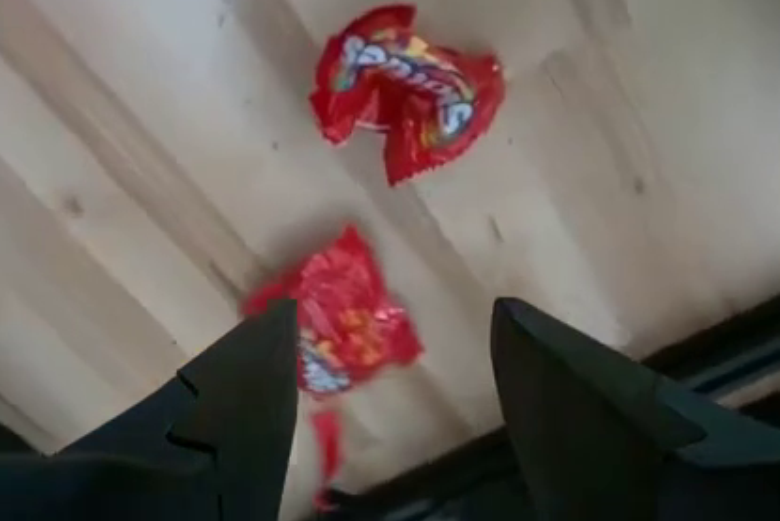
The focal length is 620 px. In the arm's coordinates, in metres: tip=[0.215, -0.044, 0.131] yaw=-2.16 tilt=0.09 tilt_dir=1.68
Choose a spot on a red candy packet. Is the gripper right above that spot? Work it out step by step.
Red candy packet: pixel (408, 89)
Spot straight below the gripper: (407, 139)
Gap right in the picture ~ -0.001 m
Gap up in the picture ~ 0.017 m
Picture right, in the arm's axes = (cos(yaw), sin(yaw)) = (cos(-2.16), sin(-2.16)) = (-0.556, -0.831)
Picture up, in the arm's axes = (-sin(yaw), cos(yaw)) = (0.831, -0.556)
Move = gap right * picture right + gap up * picture up = -0.001 * (-0.556, -0.831) + 0.017 * (0.831, -0.556) = (0.015, -0.009) m
New position = tip + move = (0.215, -0.044) + (0.015, -0.009) = (0.230, -0.053) m
Distance to move = sqrt(0.015**2 + (-0.009)**2) = 0.017 m
Lined up (within 0.02 m)? 0.017 < 0.02, so yes
